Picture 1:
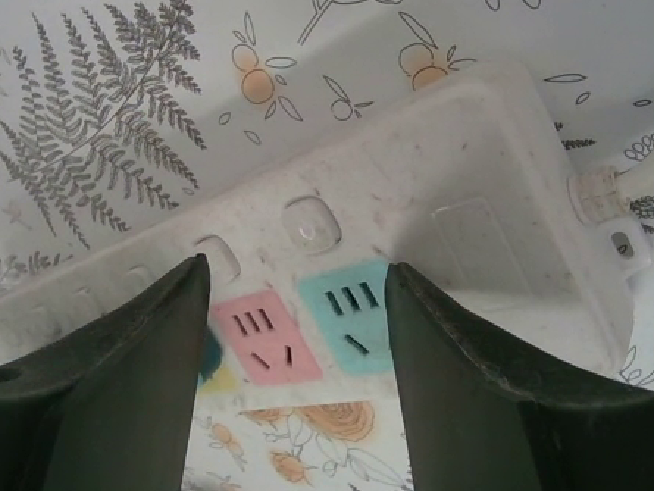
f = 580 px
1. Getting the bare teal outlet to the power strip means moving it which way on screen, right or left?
Right.
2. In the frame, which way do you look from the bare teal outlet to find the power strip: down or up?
Up.
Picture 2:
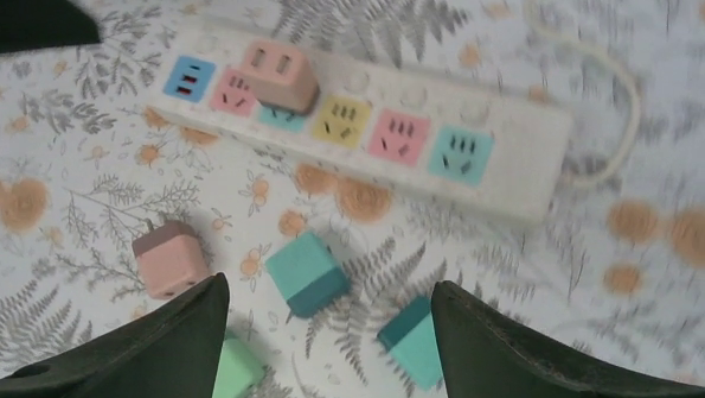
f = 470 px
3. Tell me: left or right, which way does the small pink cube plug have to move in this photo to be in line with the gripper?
Right.
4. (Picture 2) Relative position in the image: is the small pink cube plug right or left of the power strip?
Left.
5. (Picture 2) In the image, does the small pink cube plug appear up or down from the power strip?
Down.
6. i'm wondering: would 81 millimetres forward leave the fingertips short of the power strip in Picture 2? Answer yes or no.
Yes.
